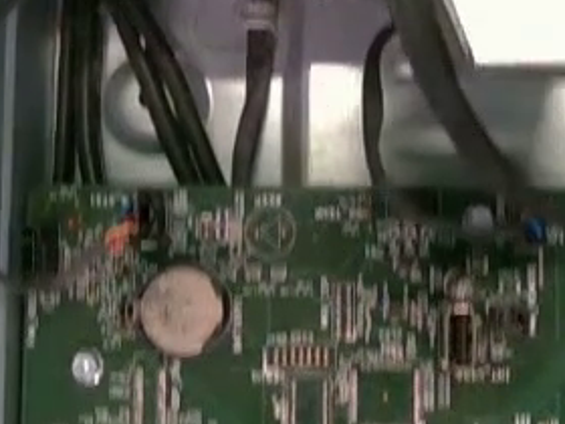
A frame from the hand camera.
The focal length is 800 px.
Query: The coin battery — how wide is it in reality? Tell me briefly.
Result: 21 mm, roughly.
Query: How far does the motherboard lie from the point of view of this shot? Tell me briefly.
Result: The depth is 196 mm.
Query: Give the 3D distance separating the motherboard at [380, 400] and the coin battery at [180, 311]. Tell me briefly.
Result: Roughly 53 mm.
